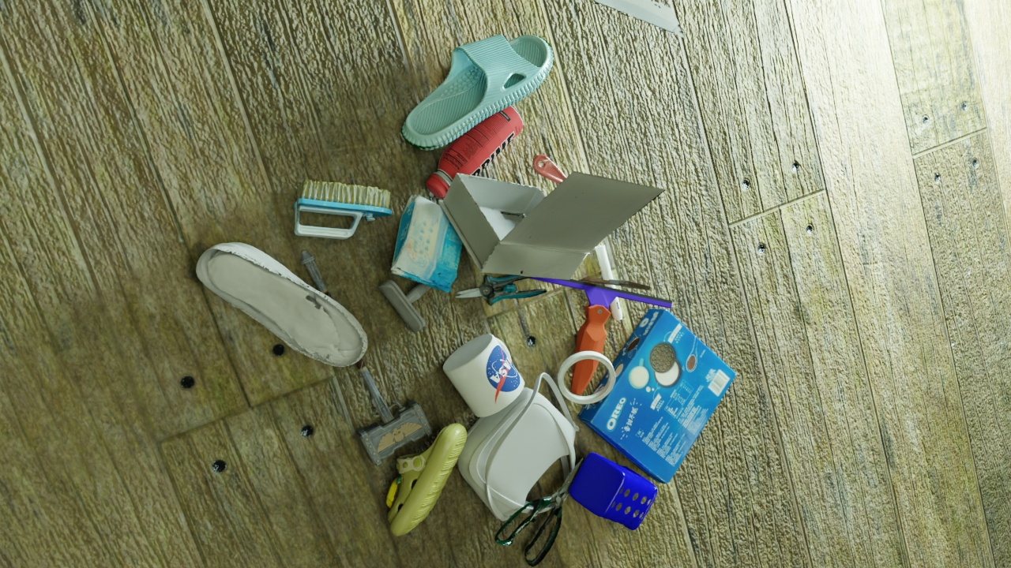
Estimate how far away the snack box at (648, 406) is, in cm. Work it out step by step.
Opposite edges: (695, 336), (620, 452)
Physical size parallel to the image plane ≈ 23.9 cm
Size in pixels = sqrt((695 - 620)^2 + (452 - 336)^2) = 138 px
Focal length ≈ 720 px
Depth = focal length * physical size / size in pixels = 720 * 23.9 / 138 = 124.7 cm
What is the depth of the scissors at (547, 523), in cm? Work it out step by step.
Opposite edges: (495, 542), (582, 460)
Physical size parallel to the image plane ≈ 19.4 cm
Size in pixels = sqrt((582 - 495)^2 + (542 - 460)^2) = 120 px
Depth = focal length * physical size / size in pixels = 720 * 19.4 / 120 = 116.4 cm
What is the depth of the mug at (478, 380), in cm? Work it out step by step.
Opposite edges: (465, 343), (508, 405)
Physical size parallel to the image plane ≈ 11.6 cm
Size in pixels = sqrt((508 - 465)^2 + (405 - 343)^2) = 75 px
Depth = focal length * physical size / size in pixels = 720 * 11.6 / 75 = 111.4 cm
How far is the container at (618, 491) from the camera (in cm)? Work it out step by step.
Opposite edges: (576, 472), (650, 508)
Physical size parallel to the image plane ≈ 13.4 cm
Size in pixels = sqrt((650 - 576)^2 + (508 - 472)^2) = 82 px
Depth = focal length * physical size / size in pixels = 720 * 13.4 / 82 = 117.7 cm
